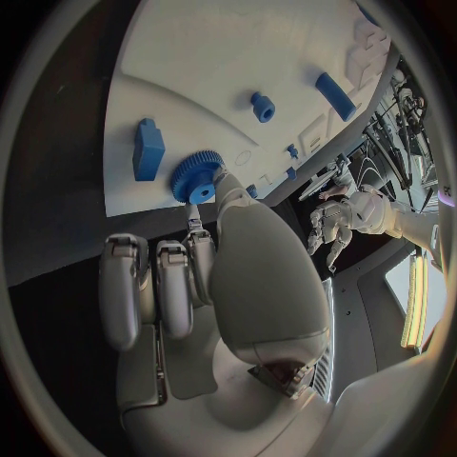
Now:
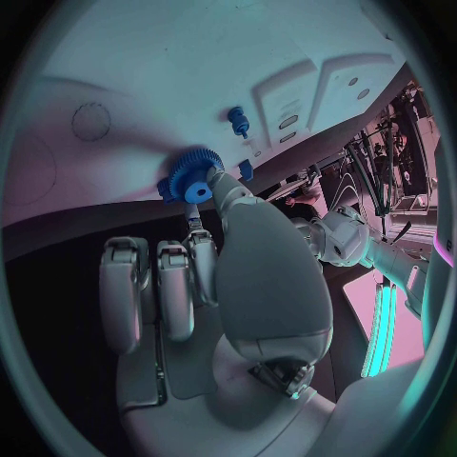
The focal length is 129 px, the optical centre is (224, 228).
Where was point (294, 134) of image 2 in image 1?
[319, 145]
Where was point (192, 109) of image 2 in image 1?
[275, 150]
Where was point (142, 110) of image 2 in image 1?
[259, 153]
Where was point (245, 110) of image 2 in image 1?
[294, 144]
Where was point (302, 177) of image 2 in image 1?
[331, 168]
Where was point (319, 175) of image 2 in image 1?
[347, 162]
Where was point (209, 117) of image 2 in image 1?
[280, 151]
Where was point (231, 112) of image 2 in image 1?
[289, 147]
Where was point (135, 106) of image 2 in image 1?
[258, 151]
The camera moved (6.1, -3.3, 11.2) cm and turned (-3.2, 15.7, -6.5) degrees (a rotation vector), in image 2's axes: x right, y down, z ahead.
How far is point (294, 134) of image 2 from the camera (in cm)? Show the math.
Match in image 1: (319, 145)
Lens distortion: too large to triangulate
Depth by eye ~ 15.2 cm
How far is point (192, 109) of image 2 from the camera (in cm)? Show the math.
Match in image 1: (275, 150)
Lens distortion: too large to triangulate
Depth by eye ~ 7.3 cm
